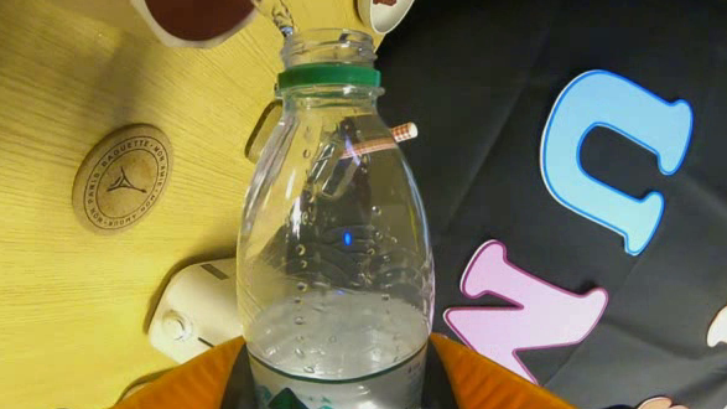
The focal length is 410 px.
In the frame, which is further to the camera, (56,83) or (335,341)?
(56,83)

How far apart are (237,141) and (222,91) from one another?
6.7 cm

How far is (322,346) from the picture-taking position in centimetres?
10.0

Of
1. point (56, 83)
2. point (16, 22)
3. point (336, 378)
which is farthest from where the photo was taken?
point (56, 83)

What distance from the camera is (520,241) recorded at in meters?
0.63

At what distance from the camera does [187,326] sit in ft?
1.07

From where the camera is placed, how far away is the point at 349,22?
47.6cm

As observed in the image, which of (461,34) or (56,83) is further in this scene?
(461,34)

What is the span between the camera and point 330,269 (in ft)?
0.33

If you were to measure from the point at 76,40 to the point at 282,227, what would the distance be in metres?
0.18

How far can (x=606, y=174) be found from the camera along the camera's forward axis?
1.988 ft

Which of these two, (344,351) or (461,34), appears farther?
(461,34)

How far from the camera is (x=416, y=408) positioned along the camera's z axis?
0.12m

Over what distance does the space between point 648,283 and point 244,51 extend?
76.5 cm

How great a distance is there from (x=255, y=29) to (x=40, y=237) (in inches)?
10.08

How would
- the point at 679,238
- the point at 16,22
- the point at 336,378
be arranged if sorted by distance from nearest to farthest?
the point at 336,378, the point at 16,22, the point at 679,238

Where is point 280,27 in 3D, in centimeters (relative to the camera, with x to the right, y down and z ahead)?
(-7.1, -17.4, 31.5)

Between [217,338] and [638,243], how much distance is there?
67.8 centimetres

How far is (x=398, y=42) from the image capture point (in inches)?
25.70

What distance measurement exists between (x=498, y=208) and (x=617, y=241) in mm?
237

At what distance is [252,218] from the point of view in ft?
0.35

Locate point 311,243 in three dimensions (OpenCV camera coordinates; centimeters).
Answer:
(-1.3, 1.1, 10.1)

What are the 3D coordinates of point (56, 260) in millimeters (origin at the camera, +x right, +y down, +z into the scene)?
(-203, 49, 212)
